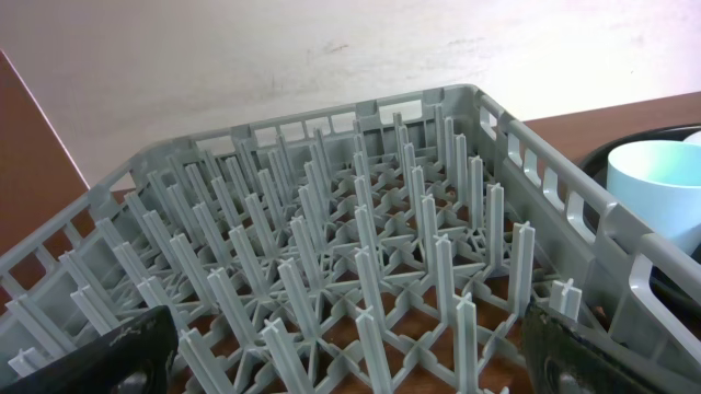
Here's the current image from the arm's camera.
Query: What is the fingertip distance to the blue cup at 657,186?
[a] 18 inches [b] 11 inches
Result: b
